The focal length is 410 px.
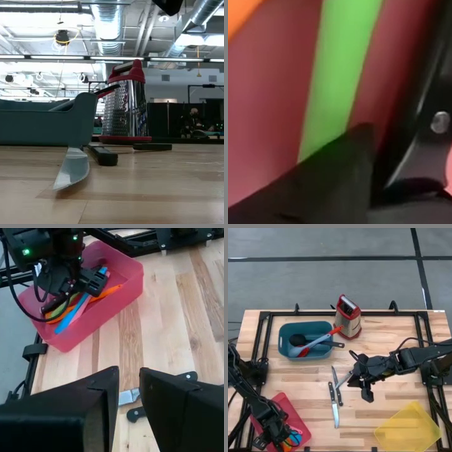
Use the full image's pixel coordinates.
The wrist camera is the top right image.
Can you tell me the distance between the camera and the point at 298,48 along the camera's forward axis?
0.10 m

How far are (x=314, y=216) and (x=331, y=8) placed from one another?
0.150 ft

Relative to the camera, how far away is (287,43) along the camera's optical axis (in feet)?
0.33

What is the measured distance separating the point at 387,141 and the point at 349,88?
1.05 inches

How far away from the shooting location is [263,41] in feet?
0.32

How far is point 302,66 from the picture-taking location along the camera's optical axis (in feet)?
0.34

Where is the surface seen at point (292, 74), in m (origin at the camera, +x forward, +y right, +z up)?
(0.103, -0.011, 0.009)

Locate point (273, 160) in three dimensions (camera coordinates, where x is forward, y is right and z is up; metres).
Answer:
(0.110, -0.016, -0.012)

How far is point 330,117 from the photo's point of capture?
9.9cm

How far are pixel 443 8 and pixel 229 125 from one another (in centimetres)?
6.1

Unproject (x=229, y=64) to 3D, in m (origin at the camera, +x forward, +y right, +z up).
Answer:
(0.097, -0.024, 0.011)

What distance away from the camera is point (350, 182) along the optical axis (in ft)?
0.27

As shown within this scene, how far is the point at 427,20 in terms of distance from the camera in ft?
0.36

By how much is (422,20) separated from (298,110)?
42 mm

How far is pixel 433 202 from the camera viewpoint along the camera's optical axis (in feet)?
0.39

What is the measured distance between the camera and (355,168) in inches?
3.35

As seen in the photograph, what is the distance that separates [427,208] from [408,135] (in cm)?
2.3

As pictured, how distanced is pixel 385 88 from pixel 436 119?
17mm
